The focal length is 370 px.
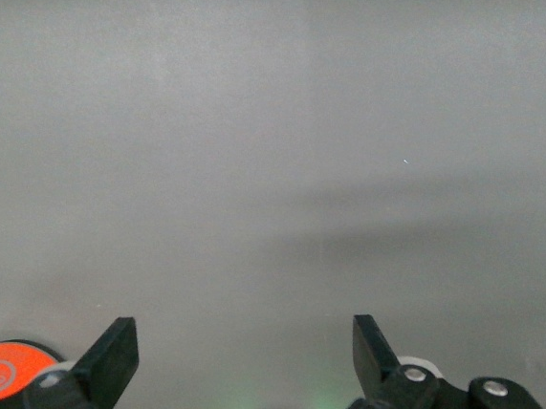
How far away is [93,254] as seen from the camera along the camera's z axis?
59.0cm

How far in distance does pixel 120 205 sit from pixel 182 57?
0.791 ft

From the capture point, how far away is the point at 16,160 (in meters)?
0.549

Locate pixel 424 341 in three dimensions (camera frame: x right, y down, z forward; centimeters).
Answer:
(26.3, 23.8, 64.5)

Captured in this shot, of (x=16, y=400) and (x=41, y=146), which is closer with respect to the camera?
(x=16, y=400)

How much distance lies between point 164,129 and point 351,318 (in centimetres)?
43.1

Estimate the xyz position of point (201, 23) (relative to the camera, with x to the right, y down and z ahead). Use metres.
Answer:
(-0.099, -0.251, 0.506)

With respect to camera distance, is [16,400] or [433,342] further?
[433,342]

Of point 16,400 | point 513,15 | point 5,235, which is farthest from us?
point 5,235

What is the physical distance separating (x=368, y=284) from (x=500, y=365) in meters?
0.295

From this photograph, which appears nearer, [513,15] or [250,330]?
[513,15]

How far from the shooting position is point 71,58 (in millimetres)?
513

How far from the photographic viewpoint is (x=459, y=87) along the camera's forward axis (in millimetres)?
536

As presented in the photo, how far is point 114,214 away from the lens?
1.883 ft

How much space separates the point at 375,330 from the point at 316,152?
1.439 ft

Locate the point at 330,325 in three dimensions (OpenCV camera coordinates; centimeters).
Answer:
(9.8, 20.6, 63.3)

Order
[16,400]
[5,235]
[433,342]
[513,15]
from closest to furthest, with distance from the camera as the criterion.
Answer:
[16,400]
[513,15]
[5,235]
[433,342]

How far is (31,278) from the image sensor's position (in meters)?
0.599

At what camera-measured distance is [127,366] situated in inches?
5.63

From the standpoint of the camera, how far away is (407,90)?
1.758 feet

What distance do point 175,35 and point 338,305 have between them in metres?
0.486

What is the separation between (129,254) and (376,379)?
1.775ft

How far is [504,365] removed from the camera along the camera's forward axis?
0.661 meters
